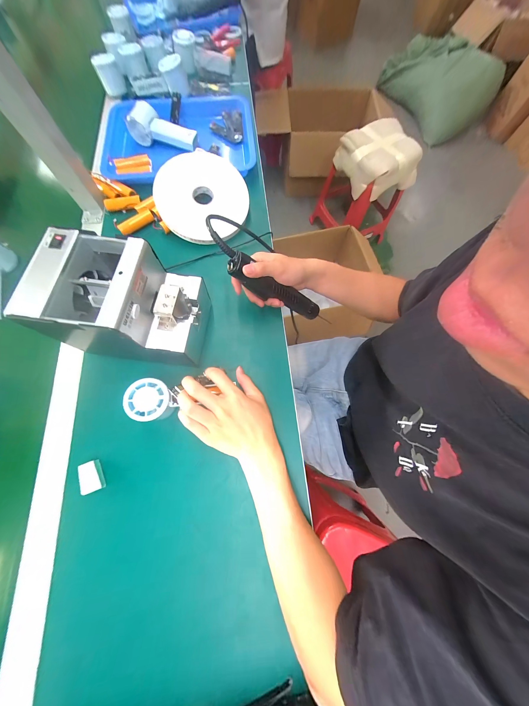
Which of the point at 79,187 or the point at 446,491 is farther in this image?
the point at 79,187

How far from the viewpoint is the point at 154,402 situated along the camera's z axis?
0.306 m

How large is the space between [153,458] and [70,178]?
52.3cm

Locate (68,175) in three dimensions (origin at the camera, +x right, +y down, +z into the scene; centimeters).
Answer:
(-35.6, -32.3, 40.6)

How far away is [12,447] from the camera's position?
15.17 inches

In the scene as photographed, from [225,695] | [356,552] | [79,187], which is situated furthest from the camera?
[356,552]

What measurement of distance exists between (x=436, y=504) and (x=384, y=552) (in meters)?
0.110

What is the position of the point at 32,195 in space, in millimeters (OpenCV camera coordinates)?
(-1020, -690, 979)

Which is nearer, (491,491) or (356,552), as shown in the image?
(491,491)

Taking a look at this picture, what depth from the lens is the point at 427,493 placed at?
0.230 meters

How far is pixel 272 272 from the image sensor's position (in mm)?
331

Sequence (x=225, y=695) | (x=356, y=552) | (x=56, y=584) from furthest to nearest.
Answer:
(x=356, y=552) > (x=56, y=584) > (x=225, y=695)

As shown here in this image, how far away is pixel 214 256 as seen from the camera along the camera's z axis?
1.450ft

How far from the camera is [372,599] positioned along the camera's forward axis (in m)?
0.220

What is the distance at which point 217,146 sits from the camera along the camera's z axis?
0.528 meters

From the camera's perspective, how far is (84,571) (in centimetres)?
29.8

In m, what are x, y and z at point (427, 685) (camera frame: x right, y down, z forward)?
(0.119, 0.244, 0.164)

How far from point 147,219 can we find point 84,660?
0.669 metres

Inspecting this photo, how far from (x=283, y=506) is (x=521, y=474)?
22.5 centimetres

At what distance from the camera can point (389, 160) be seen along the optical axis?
3.259 ft

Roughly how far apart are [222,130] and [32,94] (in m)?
0.361

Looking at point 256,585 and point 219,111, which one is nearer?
point 256,585

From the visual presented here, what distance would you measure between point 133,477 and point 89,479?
0.056 metres
